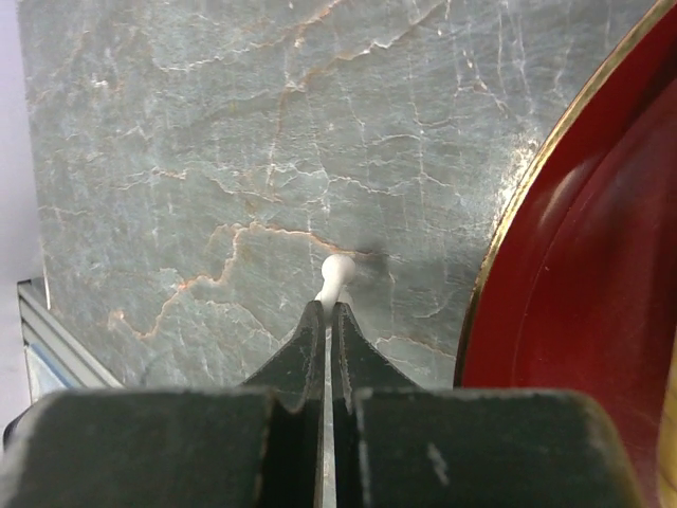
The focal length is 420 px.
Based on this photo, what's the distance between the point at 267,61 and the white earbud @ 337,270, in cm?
9.7
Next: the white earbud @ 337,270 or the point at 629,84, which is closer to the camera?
point at 629,84
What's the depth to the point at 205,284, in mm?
234
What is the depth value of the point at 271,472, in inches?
1.5
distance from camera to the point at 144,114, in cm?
24.0
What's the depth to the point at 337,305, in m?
0.139
